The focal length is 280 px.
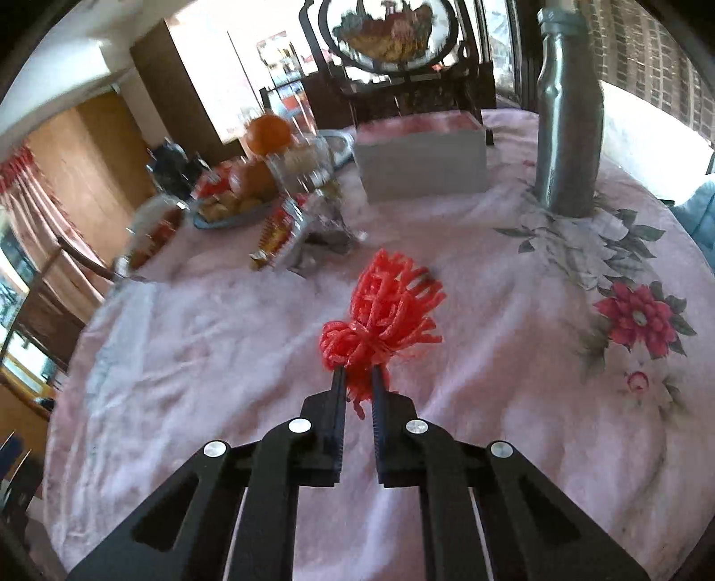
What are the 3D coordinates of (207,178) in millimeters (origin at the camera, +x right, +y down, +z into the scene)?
(-293, -243, 434)

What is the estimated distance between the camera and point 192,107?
1.45m

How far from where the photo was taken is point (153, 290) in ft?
1.09

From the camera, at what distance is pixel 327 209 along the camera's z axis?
0.22 meters

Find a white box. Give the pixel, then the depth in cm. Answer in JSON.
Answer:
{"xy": [422, 157], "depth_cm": 25.1}

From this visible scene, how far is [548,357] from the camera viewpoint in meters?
0.14

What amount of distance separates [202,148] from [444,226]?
2.38m

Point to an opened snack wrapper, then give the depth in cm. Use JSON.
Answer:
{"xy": [282, 233], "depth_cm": 24.3}

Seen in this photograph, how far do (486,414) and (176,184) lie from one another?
66.1 centimetres

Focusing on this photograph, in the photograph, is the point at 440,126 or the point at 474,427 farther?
the point at 440,126

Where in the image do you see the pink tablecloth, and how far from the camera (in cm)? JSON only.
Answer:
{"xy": [224, 358], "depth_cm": 21.2}

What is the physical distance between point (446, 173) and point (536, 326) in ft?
0.62

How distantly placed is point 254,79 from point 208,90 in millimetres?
1318

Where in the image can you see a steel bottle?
(568,112)

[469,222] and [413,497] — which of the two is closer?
[413,497]

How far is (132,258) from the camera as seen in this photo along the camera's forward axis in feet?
1.04

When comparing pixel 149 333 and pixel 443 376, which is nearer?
pixel 443 376

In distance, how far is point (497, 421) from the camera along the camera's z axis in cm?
12.8

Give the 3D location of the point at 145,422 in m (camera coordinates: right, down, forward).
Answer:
(-0.206, 0.114, 0.187)

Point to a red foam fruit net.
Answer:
(384, 313)

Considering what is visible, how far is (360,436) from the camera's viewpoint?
14.7 centimetres

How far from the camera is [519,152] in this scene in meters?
0.31
